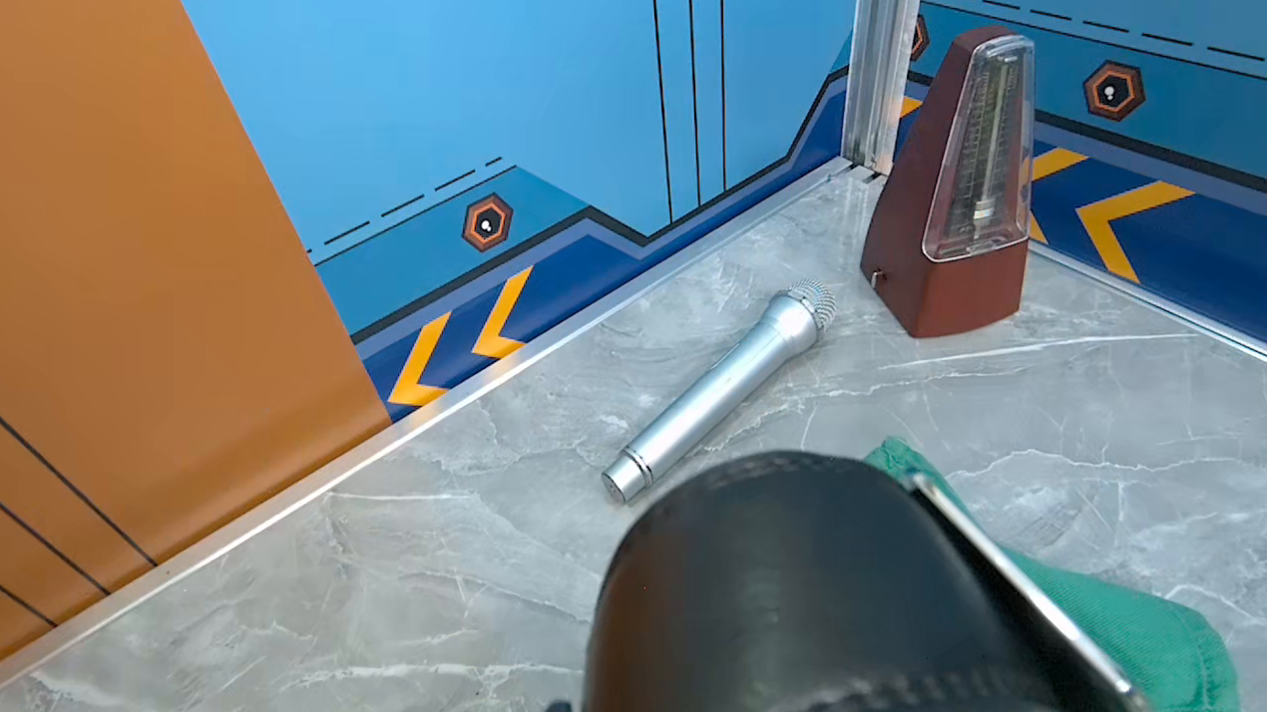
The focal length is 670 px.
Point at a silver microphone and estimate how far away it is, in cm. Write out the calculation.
Position in the image: (722, 390)
Edges: (617, 499), (824, 289)
Apparent size = √((824 − 617)² + (499 − 289)²) = 295 px
Real size ≈ 22.8 cm
Distance = focal length × real size / apparent size = 670 × 22.8 / 295 = 51.8 cm
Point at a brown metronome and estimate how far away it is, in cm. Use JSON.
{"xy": [957, 185], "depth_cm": 48.8}
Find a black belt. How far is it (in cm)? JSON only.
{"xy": [792, 599], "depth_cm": 7.6}
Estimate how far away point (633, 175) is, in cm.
61.7
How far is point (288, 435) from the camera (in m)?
0.536
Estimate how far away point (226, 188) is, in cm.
42.5
